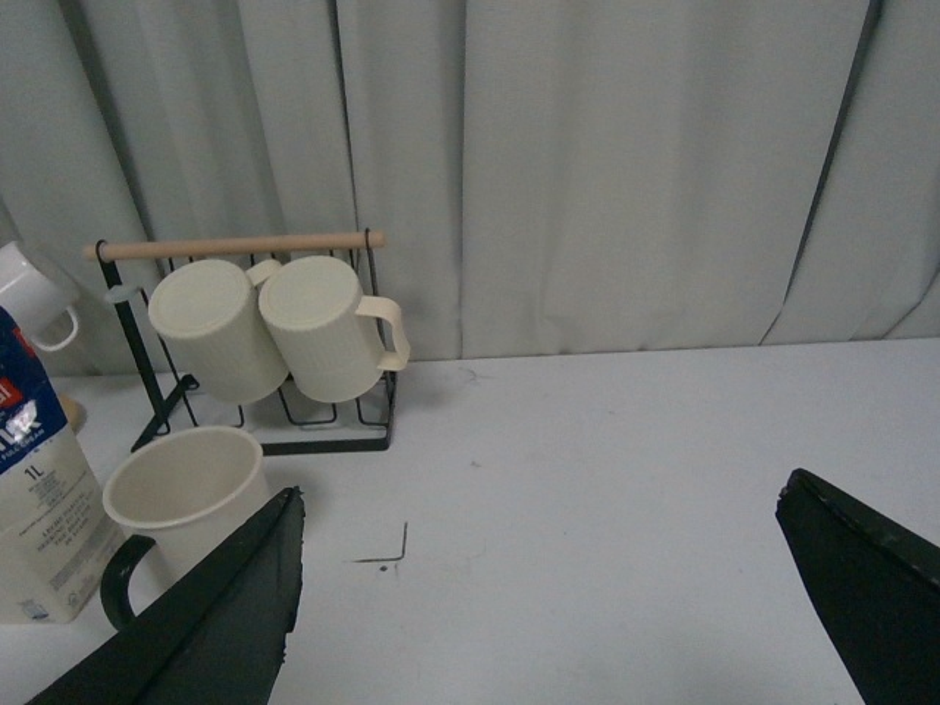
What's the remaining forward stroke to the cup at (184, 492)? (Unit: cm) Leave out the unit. 23.1
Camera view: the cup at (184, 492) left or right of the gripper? left
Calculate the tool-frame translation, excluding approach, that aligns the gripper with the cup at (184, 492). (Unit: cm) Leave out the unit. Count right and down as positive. -21.1, 21.7
